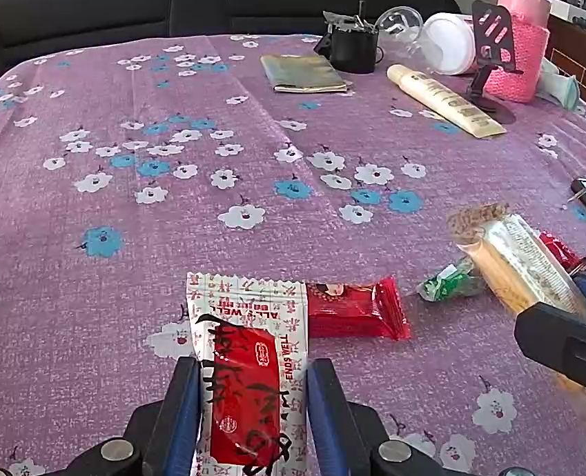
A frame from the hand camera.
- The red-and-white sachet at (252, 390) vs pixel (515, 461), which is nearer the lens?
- the red-and-white sachet at (252, 390)
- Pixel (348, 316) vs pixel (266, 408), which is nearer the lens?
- pixel (266, 408)
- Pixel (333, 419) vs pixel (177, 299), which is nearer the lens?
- pixel (333, 419)
